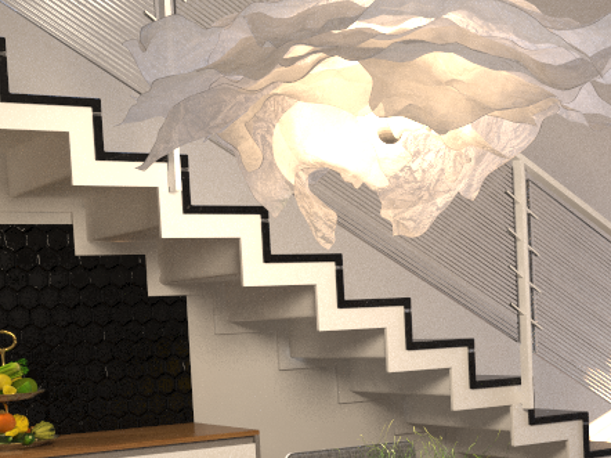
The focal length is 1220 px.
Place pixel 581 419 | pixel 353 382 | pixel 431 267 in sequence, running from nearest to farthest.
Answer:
1. pixel 431 267
2. pixel 581 419
3. pixel 353 382

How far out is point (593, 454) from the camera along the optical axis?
504cm

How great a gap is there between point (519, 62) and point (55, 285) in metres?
3.05

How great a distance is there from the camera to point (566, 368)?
4.95 m

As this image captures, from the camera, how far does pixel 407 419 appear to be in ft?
18.4

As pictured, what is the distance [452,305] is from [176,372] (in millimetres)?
1467

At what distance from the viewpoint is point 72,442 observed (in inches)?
178

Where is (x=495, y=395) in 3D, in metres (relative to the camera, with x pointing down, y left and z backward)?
(0.66, -0.76, -4.83)

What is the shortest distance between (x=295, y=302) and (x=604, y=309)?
1346 mm

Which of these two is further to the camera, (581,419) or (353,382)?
(353,382)

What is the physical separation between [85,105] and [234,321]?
1.46m

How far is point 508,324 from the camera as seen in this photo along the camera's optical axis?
482cm

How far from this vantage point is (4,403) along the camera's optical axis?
444cm

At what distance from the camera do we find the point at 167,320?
202 inches

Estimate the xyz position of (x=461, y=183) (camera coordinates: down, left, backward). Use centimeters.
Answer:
(-10, -35, -275)

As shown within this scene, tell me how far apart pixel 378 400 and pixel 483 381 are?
0.92 meters

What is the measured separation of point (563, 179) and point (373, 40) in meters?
4.02

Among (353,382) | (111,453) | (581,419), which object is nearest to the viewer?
(111,453)

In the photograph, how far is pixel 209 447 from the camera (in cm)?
454

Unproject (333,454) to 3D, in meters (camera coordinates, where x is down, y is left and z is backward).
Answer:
(0.65, -0.08, -3.52)

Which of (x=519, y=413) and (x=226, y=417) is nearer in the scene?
(x=519, y=413)

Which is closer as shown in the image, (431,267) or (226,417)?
(431,267)

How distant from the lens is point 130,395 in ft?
16.4
